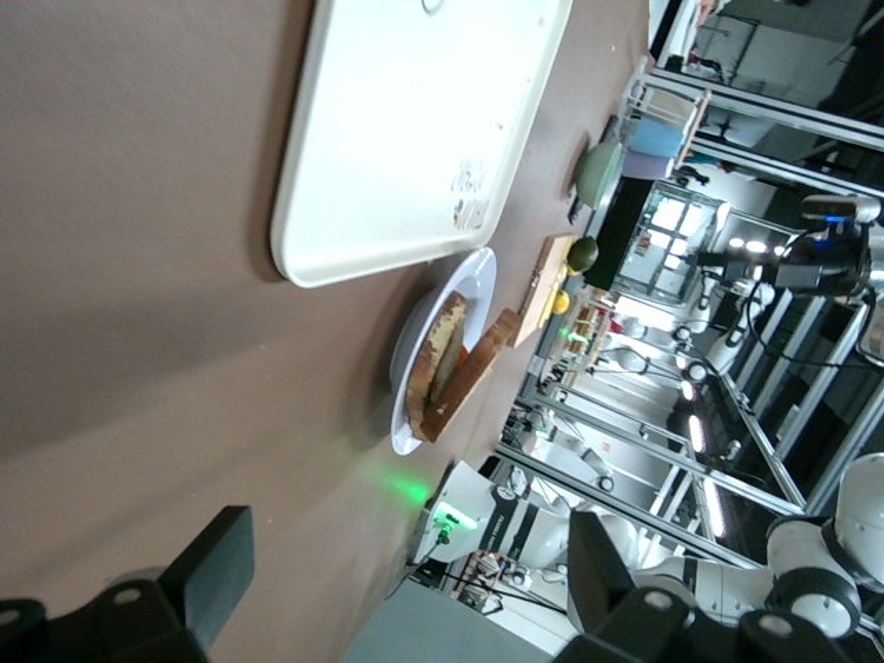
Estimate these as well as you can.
| tool tip to the slice located at column 467, row 376 along axis | 0.277 m |
| hand lateral shift for the slice located at column 467, row 376 | right by 0.027 m |
| the plate located at column 474, row 276 left-right relation to gripper | right |
| TCP to the plate located at column 474, row 276 along tool axis | 0.371 m |
| the slice located at column 467, row 376 height off gripper centerline, wrist view | up by 0.006 m |
